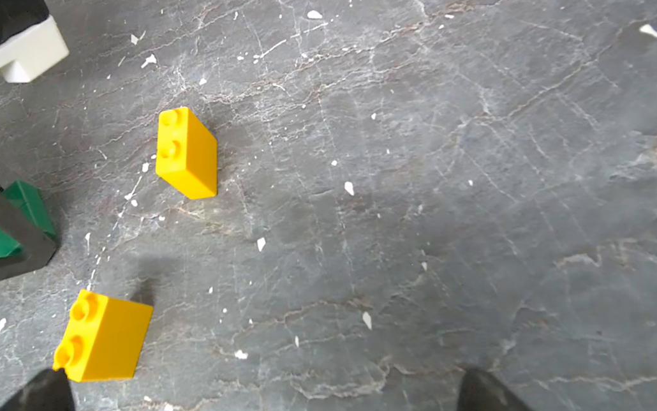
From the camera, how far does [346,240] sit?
209 mm

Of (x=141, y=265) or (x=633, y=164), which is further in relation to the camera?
(x=141, y=265)

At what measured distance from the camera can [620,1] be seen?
0.221 meters

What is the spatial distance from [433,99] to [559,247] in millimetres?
82

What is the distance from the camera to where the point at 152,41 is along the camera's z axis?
0.871 feet

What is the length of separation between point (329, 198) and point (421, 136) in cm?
5.4

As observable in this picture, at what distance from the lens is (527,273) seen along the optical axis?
0.638 feet

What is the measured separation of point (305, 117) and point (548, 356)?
0.471 ft

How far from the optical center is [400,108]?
0.224 m

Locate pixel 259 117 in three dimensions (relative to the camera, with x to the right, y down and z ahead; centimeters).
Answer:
(-4.0, -4.7, 23.5)

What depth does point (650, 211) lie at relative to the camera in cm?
19.4

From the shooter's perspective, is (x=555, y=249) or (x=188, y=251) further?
(x=188, y=251)

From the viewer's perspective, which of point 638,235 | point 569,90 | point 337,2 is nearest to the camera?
point 638,235

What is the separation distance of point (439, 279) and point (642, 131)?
0.106 m

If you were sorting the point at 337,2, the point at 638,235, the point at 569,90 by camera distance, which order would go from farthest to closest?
the point at 337,2 > the point at 569,90 > the point at 638,235

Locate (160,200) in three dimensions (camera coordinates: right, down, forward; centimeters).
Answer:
(-9.5, -0.3, 23.1)

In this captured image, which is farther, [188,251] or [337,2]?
[337,2]

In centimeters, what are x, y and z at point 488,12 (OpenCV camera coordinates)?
(8.4, -9.7, 23.1)

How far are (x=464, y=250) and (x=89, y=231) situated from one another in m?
0.197

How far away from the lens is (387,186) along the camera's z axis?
21.3 cm

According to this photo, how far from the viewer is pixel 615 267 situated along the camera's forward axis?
191mm

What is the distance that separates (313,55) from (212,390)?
16.9cm

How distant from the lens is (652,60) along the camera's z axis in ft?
0.691
